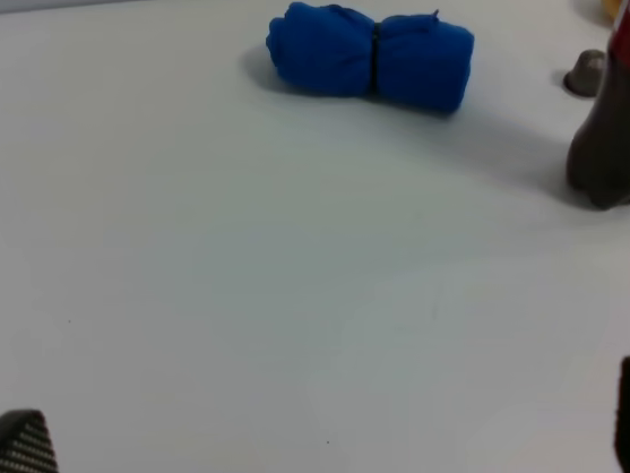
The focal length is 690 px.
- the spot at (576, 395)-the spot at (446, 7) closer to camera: The spot at (576, 395).
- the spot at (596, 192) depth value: 47.9 centimetres.
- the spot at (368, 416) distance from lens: 38.9 centimetres.
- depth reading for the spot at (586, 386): 40.0 centimetres.
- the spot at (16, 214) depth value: 49.1 centimetres.
